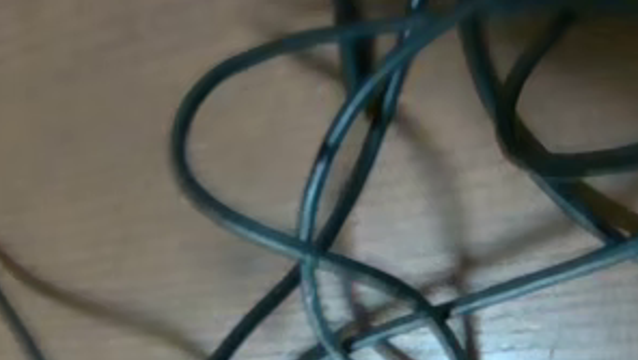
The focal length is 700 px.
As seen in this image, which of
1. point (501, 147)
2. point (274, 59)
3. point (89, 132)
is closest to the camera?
point (501, 147)

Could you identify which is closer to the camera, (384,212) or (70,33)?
(384,212)

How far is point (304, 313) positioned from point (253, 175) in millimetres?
44

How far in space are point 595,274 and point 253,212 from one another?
97mm

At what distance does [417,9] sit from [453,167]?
0.04 meters

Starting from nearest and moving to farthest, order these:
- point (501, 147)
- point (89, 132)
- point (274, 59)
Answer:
point (501, 147) → point (274, 59) → point (89, 132)

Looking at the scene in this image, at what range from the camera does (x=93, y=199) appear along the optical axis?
0.749 ft

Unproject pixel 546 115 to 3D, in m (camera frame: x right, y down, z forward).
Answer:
(0.058, -0.016, 0.181)

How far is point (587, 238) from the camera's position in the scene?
0.587ft

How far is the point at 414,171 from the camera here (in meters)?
0.19

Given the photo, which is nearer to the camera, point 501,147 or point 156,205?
point 501,147

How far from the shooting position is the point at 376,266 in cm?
19.8

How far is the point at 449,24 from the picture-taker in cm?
18.7

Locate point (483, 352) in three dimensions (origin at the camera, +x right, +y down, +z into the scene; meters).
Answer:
(0.045, 0.047, 0.188)

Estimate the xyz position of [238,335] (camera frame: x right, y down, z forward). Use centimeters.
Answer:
(-2.5, 4.8, 21.3)

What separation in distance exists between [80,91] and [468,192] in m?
0.13

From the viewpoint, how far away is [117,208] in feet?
0.74

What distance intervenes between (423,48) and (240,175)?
0.06 metres

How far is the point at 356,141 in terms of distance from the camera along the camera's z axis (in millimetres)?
198

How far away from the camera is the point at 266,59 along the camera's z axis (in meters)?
0.20

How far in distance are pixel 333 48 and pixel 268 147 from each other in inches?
1.33

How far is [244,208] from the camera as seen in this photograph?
210 mm
